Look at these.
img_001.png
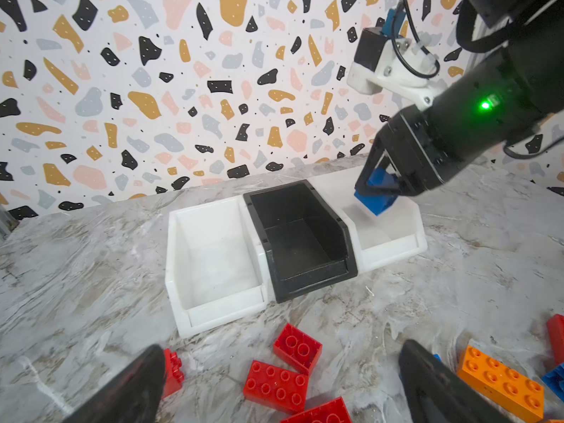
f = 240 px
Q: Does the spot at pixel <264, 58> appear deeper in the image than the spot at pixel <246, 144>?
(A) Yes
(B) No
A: (B)
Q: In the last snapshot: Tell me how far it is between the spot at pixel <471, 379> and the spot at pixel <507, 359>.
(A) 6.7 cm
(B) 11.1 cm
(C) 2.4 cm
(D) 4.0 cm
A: (A)
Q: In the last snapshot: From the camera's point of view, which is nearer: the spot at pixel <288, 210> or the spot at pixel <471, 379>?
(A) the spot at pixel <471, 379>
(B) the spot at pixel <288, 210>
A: (A)
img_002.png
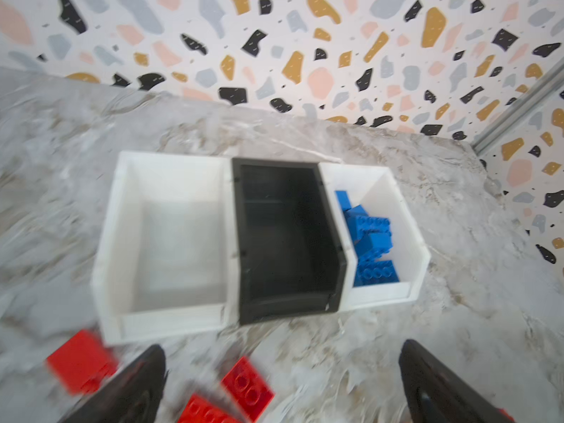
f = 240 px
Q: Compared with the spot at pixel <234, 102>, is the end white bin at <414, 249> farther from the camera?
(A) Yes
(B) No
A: (B)
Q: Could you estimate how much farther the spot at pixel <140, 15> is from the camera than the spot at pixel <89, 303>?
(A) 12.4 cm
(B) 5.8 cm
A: (A)
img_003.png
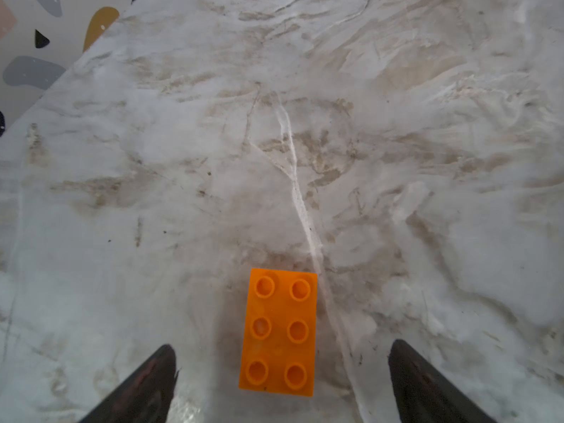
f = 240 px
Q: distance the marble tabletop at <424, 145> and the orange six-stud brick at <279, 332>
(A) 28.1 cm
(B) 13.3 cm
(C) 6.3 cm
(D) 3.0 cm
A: (B)
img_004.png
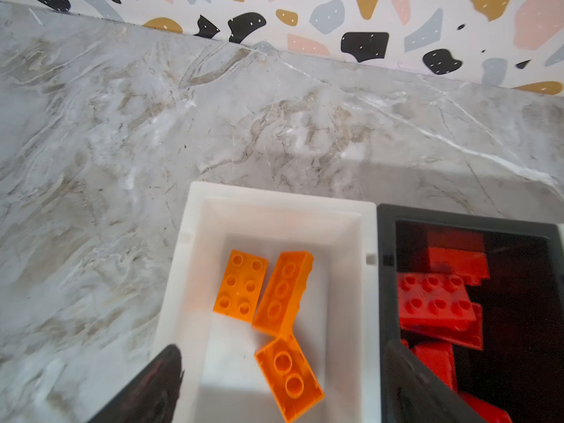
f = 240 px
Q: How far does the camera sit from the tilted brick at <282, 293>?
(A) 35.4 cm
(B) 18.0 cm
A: (B)
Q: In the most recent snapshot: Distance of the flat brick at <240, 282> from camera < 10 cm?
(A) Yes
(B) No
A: (B)
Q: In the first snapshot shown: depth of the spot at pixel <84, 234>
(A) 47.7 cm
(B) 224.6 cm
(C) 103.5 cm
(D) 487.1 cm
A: (A)
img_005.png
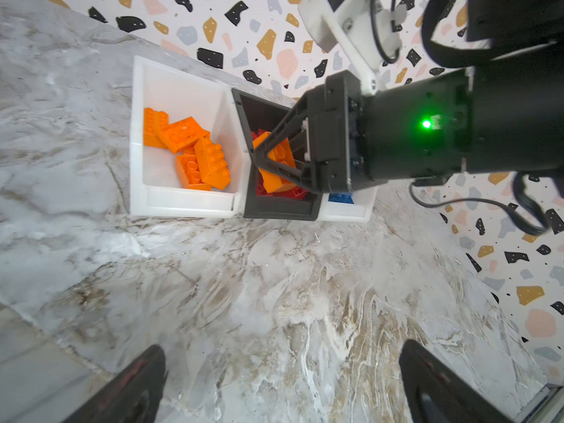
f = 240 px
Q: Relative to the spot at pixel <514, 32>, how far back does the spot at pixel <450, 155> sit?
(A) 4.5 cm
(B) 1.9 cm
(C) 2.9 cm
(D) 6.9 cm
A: (C)
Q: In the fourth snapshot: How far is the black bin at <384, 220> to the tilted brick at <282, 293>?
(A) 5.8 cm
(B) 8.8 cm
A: (B)
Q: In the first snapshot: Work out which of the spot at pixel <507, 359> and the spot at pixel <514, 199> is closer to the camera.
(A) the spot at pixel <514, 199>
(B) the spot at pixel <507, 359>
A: (B)
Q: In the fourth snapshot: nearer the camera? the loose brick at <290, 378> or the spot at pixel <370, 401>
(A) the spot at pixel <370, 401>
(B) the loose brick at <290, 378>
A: (A)
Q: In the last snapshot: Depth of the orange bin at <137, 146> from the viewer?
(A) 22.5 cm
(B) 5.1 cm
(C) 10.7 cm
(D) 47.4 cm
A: (A)
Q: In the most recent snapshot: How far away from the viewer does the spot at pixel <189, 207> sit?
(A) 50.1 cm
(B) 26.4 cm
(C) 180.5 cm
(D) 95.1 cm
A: (B)
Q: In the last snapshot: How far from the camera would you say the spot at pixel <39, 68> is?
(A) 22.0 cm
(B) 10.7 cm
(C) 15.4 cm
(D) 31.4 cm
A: (D)
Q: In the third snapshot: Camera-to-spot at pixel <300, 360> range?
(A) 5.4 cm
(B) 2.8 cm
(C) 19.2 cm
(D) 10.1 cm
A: (D)
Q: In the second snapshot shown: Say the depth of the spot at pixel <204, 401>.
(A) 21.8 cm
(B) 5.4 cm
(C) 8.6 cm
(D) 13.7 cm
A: (A)
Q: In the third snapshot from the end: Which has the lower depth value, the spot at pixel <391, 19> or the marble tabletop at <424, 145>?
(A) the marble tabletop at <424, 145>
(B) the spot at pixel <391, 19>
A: (A)
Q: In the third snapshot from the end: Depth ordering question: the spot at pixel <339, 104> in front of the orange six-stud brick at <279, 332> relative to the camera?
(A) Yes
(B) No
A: (B)
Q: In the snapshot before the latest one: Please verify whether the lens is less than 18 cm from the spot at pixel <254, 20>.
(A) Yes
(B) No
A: (B)
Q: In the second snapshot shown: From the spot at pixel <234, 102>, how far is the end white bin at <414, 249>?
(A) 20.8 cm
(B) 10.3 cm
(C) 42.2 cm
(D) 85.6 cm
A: (C)
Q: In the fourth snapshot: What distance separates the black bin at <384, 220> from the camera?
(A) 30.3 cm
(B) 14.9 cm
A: (B)
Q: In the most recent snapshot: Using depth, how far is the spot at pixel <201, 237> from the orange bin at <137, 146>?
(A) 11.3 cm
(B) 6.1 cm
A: (A)
